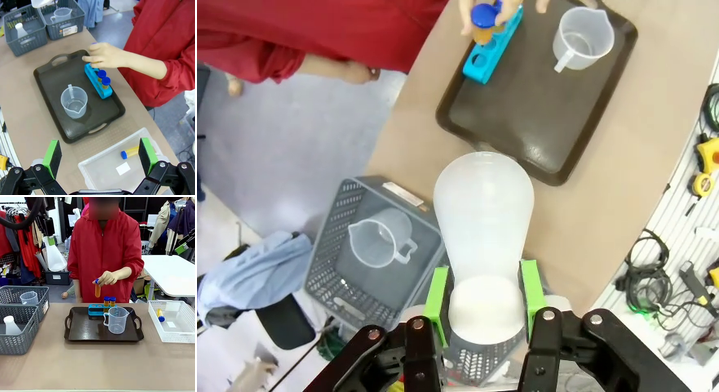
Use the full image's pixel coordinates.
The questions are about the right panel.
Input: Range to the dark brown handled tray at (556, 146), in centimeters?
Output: 55.6 cm.
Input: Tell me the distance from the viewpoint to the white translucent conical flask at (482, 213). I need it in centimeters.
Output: 17.2 cm.
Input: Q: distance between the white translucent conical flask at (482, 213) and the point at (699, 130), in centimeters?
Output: 80.2 cm.
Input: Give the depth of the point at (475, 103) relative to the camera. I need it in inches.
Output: 22.2 in.
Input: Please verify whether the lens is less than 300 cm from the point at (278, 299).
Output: Yes.
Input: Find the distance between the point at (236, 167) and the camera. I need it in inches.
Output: 70.4 in.
